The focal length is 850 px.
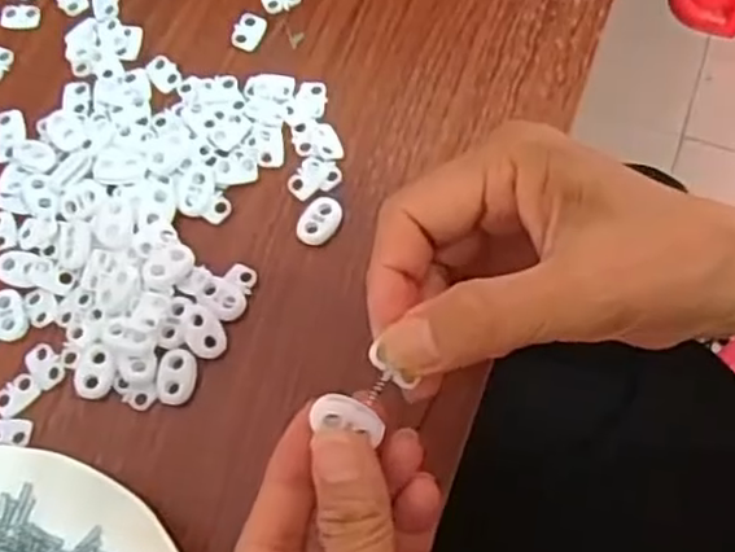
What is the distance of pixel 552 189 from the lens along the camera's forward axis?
0.250 m

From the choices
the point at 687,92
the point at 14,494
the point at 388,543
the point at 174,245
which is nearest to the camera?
the point at 388,543

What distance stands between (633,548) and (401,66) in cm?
25.5

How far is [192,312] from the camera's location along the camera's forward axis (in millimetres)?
350

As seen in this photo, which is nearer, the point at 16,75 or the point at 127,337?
the point at 127,337

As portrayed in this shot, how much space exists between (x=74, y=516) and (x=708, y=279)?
0.235 metres

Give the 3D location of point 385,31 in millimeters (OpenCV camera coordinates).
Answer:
(9, -116, 403)

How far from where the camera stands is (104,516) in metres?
0.312

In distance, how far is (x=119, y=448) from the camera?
13.33 inches

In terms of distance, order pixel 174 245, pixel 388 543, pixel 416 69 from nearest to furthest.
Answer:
pixel 388 543
pixel 174 245
pixel 416 69

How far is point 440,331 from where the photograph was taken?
24.2 cm

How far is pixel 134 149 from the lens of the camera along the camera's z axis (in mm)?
381

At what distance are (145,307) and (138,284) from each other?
0.037 ft

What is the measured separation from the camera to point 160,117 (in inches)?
15.38

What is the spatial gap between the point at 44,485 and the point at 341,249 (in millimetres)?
148

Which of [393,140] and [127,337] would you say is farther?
[393,140]

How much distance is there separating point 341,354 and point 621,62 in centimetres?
79.2

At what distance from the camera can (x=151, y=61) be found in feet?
1.319

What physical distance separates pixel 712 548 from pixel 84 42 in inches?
15.04

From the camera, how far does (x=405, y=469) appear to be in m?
0.260

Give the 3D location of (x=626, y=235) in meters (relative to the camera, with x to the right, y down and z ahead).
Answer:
(0.074, -0.012, 0.240)

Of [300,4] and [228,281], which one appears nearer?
[228,281]

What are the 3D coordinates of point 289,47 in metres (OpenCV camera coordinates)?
(-0.037, -0.108, 0.403)
